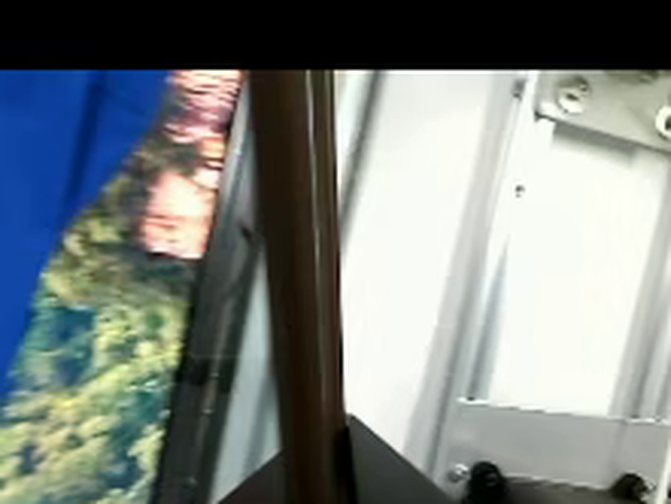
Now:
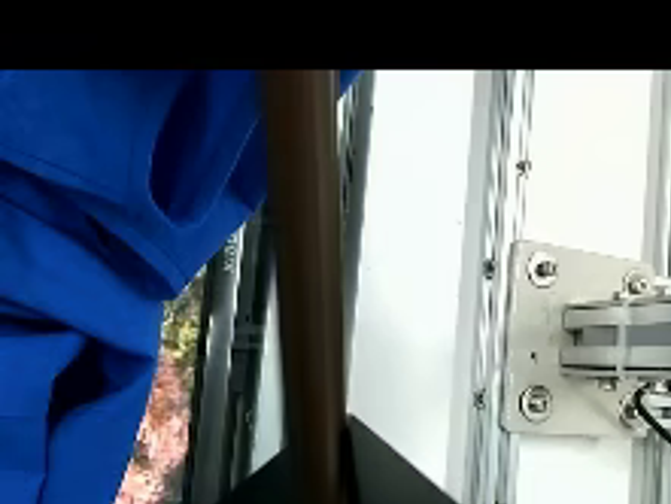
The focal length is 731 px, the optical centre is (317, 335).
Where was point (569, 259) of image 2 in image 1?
out of view
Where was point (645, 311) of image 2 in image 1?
out of view
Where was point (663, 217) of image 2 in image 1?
out of view
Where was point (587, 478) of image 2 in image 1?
[612, 187]
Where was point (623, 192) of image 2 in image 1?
out of view
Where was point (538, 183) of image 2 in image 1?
out of view
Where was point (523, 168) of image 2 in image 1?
out of view
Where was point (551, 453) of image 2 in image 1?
[577, 154]
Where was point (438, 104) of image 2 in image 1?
out of view
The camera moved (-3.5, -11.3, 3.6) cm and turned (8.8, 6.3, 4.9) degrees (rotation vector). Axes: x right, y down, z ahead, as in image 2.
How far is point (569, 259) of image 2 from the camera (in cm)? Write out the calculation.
Match in image 1: out of view, so can't triangulate
Depth by eye ≈ 39.0 cm
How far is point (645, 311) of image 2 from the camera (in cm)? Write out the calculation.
Match in image 1: out of view, so can't triangulate
Depth by eye ≈ 33.6 cm
